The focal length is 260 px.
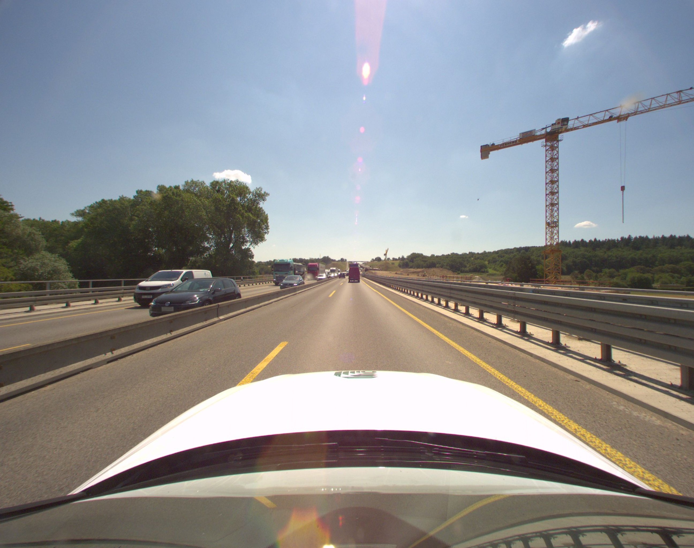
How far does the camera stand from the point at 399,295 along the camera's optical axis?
59.0 feet

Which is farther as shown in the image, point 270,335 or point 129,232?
point 129,232

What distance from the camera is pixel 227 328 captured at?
24.4 ft

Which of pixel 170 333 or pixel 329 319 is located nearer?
pixel 170 333

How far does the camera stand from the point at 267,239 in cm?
5667

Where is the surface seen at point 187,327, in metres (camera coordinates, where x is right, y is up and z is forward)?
(-4.34, -1.45, 6.86)

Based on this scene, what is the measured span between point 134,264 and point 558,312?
294 ft

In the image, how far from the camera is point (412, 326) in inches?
291

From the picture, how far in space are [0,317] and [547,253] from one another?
7469cm

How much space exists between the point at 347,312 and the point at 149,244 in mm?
71592

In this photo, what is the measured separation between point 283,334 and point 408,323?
3.75 metres

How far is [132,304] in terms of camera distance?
1431cm

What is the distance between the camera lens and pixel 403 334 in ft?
21.4

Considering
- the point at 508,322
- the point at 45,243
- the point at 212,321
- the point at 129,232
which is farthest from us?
the point at 129,232

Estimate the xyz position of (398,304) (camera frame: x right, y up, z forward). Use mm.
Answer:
(2238, -1557, 12620)

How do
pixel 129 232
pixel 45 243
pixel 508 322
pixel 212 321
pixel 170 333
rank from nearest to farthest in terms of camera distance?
1. pixel 170 333
2. pixel 508 322
3. pixel 212 321
4. pixel 45 243
5. pixel 129 232

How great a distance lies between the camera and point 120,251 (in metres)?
69.1

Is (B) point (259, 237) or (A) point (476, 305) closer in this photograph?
(A) point (476, 305)

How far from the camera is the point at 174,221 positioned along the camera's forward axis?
209 feet

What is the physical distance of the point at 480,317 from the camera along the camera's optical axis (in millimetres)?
8178

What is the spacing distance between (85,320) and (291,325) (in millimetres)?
7538

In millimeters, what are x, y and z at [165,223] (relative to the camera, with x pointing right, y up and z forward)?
(-43862, 11448, 60945)

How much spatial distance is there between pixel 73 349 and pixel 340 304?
31.9 ft
